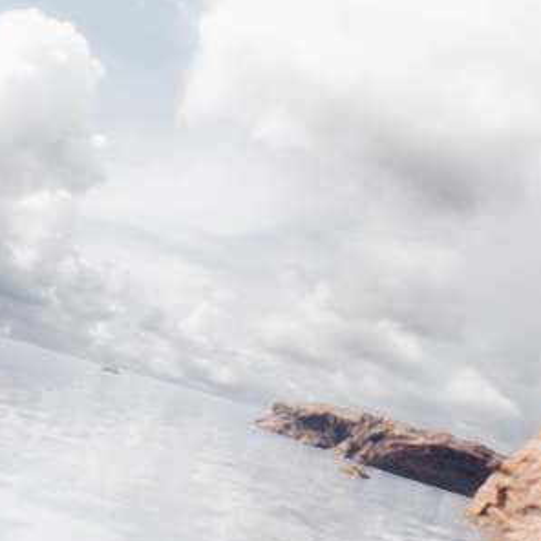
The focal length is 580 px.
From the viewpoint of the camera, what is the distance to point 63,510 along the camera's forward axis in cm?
4115

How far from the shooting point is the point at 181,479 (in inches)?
2690

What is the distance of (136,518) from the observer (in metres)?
45.6

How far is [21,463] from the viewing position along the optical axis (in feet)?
169

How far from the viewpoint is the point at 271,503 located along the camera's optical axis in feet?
233

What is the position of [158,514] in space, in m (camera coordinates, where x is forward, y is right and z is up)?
(49.07, -10.09, -21.69)

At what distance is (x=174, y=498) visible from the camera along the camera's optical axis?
57.3m

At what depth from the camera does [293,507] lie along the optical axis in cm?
7308

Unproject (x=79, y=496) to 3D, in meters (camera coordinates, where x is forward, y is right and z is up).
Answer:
(46.70, -16.47, -19.58)

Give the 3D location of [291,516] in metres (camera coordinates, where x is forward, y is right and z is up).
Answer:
(66.72, 1.81, -28.47)

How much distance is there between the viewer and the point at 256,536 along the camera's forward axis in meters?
52.4

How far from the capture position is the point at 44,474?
165 feet
